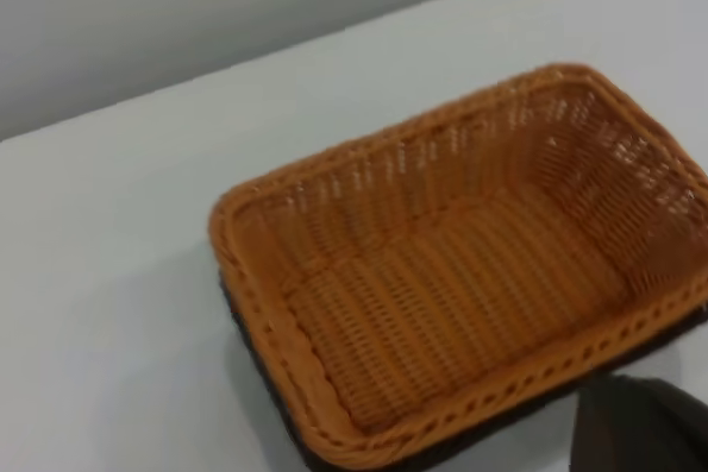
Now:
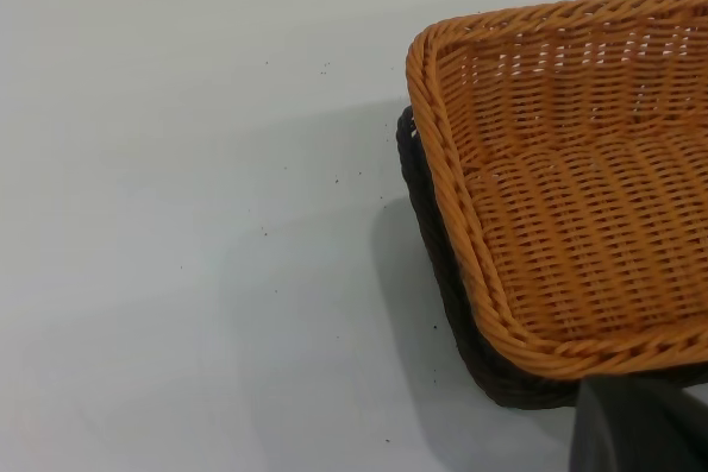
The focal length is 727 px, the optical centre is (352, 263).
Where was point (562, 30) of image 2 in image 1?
[332, 171]
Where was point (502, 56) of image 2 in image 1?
[290, 201]
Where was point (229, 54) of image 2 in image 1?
[65, 222]
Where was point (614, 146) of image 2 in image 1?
[403, 243]
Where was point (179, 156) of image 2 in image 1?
[36, 330]
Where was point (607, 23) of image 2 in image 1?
[366, 156]
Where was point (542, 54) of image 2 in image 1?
[322, 191]
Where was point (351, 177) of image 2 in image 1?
[199, 311]
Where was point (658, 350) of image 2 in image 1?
[447, 422]
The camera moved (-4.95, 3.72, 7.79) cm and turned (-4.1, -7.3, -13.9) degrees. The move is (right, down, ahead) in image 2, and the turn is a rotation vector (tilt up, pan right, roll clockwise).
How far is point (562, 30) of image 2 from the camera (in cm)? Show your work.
Match in image 1: (332, 171)
Lens distortion: small
Corrected for the turn = (332, 171) rotated by (4.1, 7.3, 13.9) degrees = (454, 126)
Disparity in x = 454 - 562 = -108 px
Pixels from centre = 454 - 352 = 102 px
Depth = (focal length × move right - pixels from centre × move ahead) / disparity = (727 × (-4.95) - 102 × 7.79) / (-108) = (-3598.65 - 794.58) / (-108) = -4393.23 / (-108) = 40.7 cm
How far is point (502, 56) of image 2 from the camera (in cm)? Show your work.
Match in image 1: (290, 201)
Lens distortion: small
Corrected for the turn = (290, 201) rotated by (4.1, 7.3, 13.9) degrees = (405, 147)
Disparity in x = 405 - 502 = -97 px
Pixels from centre = 405 - 352 = 53 px
Depth = (focal length × move right - pixels from centre × move ahead) / disparity = (727 × (-4.95) - 53 × 7.79) / (-97) = (-3598.65 - 412.87) / (-97) = -4011.52 / (-97) = 41.4 cm
